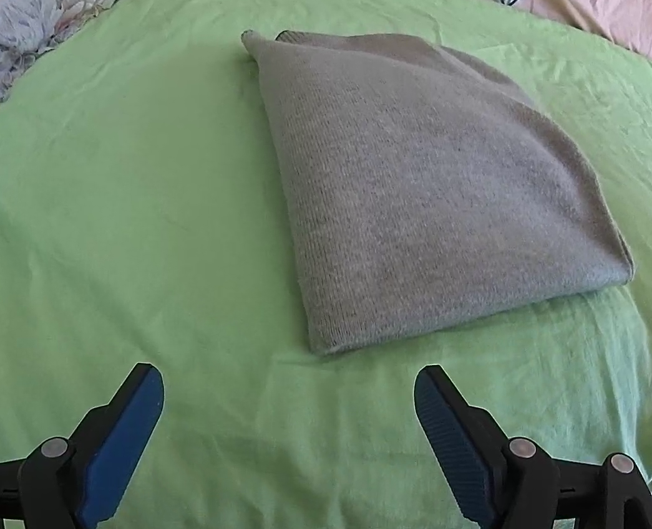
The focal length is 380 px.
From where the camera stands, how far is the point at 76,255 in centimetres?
18.6

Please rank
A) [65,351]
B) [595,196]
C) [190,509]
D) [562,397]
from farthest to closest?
[595,196] → [562,397] → [65,351] → [190,509]

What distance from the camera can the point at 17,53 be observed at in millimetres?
309

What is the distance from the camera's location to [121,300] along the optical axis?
17.5 centimetres

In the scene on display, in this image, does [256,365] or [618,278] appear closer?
[256,365]

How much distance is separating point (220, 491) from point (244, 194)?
17.0 centimetres

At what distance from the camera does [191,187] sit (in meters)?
0.233

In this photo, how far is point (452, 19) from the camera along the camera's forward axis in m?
0.478

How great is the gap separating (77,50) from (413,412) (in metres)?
0.524

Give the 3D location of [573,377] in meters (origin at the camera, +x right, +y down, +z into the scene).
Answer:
(0.146, 0.065, 0.185)

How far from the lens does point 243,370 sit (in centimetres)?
16.6

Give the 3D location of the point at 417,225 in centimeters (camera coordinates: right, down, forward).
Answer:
(4.7, -2.0, 19.2)

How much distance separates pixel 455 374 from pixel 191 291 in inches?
5.46

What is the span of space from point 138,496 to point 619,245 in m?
0.325

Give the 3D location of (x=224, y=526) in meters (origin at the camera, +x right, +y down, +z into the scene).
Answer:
(-0.040, 0.111, 0.132)

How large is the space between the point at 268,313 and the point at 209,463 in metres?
0.077

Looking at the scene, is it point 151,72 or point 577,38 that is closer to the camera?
point 151,72

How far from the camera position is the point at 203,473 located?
0.455ft

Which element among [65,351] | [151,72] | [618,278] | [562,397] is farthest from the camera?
[151,72]

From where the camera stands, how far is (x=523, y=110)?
24.9cm

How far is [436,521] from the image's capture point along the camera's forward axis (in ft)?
0.466

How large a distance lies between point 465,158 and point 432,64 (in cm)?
12.9

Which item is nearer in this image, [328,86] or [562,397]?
[562,397]
